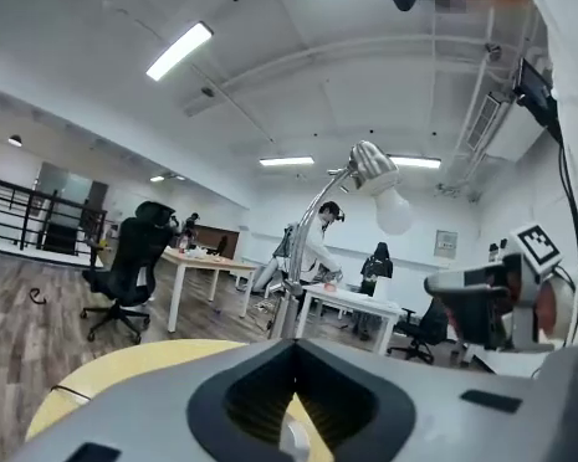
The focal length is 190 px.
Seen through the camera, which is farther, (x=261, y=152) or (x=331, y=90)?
(x=261, y=152)

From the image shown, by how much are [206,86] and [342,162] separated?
311.0 cm

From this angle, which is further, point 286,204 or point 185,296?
point 286,204

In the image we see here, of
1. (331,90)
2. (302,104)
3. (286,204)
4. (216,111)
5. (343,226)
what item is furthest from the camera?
(286,204)

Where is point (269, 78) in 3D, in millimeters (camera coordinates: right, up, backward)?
(-322, 2433, -2557)

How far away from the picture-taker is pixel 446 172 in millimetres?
2663

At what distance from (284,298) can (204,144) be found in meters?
4.826

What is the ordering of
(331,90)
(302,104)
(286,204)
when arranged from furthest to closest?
(286,204) > (302,104) > (331,90)

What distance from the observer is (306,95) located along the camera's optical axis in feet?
8.879

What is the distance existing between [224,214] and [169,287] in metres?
3.687

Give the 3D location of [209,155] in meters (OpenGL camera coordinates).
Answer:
(-1.917, 1.839, -4.227)

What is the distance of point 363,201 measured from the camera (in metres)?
4.213

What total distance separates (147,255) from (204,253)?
835 mm

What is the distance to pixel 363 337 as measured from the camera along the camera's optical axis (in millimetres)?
2663

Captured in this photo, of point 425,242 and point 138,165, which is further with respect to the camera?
point 138,165

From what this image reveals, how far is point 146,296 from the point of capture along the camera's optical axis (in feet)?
4.287

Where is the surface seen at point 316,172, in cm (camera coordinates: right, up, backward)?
(68.6, 150.4, -463.7)

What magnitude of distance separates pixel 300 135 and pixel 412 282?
385.4cm

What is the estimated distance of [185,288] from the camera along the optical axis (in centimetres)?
309.3

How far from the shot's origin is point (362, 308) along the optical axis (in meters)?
1.490

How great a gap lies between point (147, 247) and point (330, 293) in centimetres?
162.8

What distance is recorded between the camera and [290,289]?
0.652ft

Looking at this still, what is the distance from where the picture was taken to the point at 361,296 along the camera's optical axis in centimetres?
177.2
